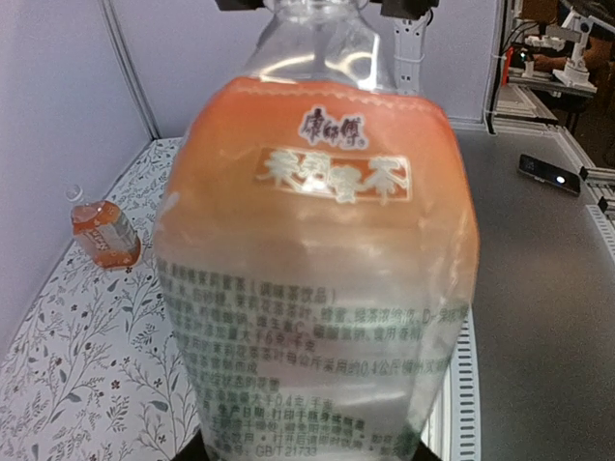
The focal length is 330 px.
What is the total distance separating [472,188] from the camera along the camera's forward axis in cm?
61.6

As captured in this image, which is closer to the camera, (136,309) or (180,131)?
(136,309)

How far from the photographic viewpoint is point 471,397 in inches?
13.87

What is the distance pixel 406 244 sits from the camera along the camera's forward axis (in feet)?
0.169

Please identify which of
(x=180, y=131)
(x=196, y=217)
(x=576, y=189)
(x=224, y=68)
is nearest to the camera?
(x=196, y=217)

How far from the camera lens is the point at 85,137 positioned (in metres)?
0.709

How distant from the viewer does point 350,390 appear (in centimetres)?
5.3

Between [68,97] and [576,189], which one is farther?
[68,97]

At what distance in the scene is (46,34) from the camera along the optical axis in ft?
1.678

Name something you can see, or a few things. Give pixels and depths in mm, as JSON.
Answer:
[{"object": "small bottle", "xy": [106, 233], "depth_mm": 515}]

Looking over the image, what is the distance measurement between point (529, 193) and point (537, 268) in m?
0.203

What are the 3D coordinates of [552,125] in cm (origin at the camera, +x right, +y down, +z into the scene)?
(73.8, -31.3, 76.8)

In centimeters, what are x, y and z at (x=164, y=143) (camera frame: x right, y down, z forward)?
(-43.5, -26.5, 92.0)

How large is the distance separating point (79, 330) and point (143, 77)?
75.8 cm

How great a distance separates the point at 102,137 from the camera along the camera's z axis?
77.2 cm

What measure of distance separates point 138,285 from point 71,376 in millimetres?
214

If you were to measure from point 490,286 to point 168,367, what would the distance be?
0.509 metres

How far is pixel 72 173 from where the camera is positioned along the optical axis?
0.675m
